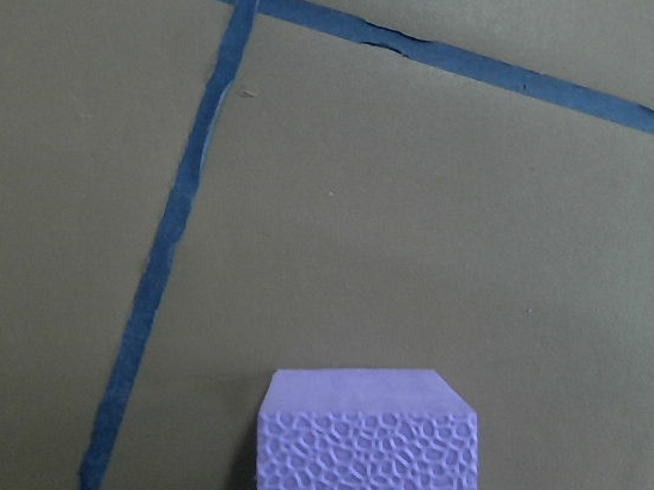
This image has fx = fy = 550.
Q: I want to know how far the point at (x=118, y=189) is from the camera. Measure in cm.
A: 21.4
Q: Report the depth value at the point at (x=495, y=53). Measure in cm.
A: 21.6
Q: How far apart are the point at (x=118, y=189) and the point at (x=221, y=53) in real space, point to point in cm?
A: 6.6
